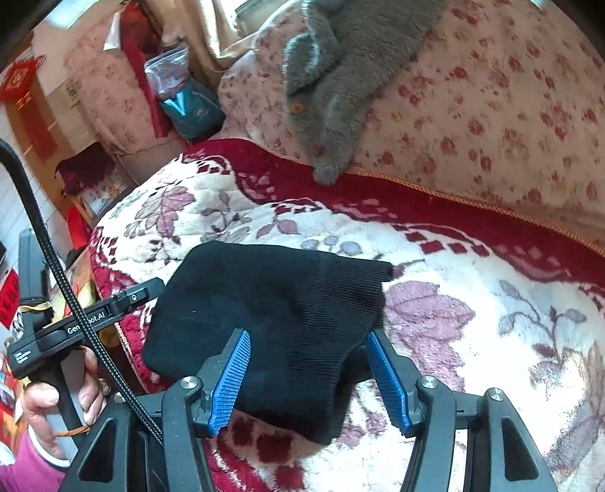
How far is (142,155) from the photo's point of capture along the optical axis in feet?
3.819

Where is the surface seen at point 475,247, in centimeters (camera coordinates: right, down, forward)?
(21.3, -0.4, 24.5)

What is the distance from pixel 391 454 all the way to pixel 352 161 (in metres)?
0.457

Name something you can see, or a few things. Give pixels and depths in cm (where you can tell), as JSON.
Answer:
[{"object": "teal bag", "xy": [188, 106], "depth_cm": 77.1}, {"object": "flowered cushion", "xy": [500, 110]}]

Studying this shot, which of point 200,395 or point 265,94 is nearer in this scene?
point 200,395

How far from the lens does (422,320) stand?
0.191 meters

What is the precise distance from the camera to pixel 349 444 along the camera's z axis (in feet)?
0.429

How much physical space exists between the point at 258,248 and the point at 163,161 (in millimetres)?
1349

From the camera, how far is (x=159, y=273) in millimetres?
414

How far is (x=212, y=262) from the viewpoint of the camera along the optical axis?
0.239 meters

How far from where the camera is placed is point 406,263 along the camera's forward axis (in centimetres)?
25.3

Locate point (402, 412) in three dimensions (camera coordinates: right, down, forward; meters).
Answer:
(0.032, 0.051, 0.058)

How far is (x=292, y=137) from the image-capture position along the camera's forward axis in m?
0.535

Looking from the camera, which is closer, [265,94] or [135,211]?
[135,211]

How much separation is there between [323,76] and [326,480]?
594 mm

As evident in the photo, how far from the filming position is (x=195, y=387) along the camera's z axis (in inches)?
2.57

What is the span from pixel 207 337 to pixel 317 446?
12.9 centimetres

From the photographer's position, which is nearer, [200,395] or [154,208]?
[200,395]
